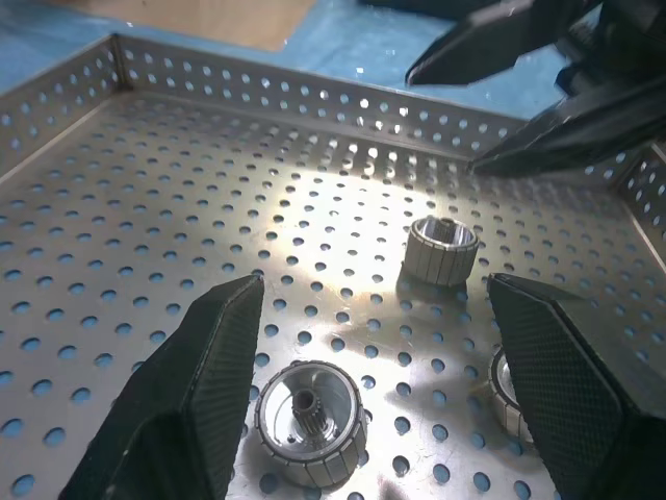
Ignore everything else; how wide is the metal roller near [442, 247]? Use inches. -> about 1.3 in
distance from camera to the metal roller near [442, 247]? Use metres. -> about 0.199 m
